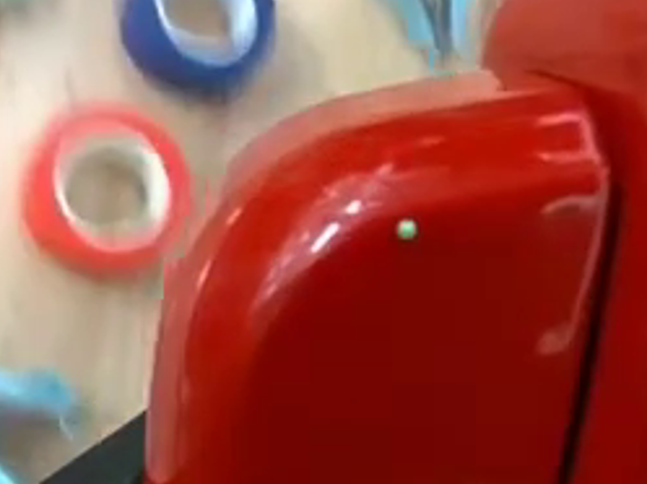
In the robot's view, is the red tape roll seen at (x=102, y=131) narrower than 140 mm?
Yes
Assuming the camera doesn't move, which way should the red tape roll be pushed sideways so it sits in the horizontal centre of the image?
Right
